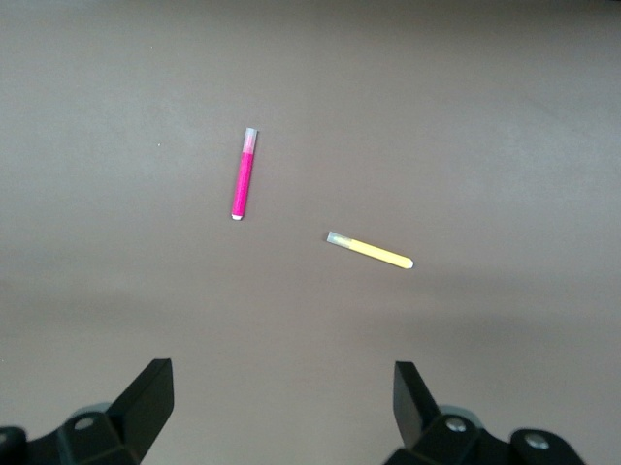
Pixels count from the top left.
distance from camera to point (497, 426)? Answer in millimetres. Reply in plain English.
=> It's roughly 593 millimeters from the lens.
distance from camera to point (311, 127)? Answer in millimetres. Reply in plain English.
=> It's roughly 547 millimeters from the lens.
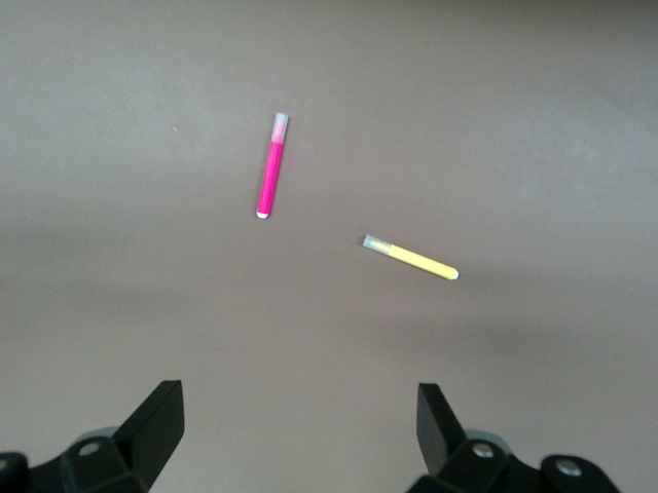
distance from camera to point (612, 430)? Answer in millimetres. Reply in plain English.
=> It's roughly 569 millimeters from the lens.
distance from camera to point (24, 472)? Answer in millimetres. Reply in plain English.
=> It's roughly 102 millimeters from the lens.
